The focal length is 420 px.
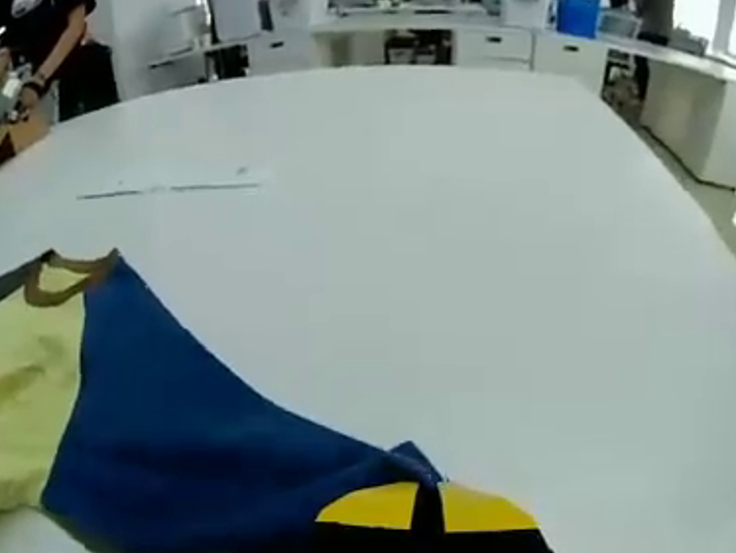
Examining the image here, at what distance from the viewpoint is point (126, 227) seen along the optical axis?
382 millimetres

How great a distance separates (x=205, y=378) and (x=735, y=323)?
349 millimetres

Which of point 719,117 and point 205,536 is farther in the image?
point 719,117

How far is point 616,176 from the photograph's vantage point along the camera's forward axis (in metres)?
0.382

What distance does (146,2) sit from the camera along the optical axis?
223.1 cm

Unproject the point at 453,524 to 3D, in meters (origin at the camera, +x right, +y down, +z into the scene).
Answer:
(0.018, 0.056, 0.080)

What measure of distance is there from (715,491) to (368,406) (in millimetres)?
186

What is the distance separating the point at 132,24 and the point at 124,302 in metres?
2.991

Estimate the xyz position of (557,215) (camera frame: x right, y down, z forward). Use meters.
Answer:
(0.159, -0.053, 0.325)

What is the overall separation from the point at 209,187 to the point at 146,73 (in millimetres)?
2773

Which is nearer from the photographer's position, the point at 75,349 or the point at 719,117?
the point at 75,349

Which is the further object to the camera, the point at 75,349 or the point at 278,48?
the point at 278,48

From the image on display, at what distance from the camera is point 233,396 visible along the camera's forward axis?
0.679 ft

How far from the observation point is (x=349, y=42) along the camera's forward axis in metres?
2.687

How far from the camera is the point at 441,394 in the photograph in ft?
0.668

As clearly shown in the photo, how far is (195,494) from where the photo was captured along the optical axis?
0.515 ft

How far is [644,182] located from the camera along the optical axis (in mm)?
371
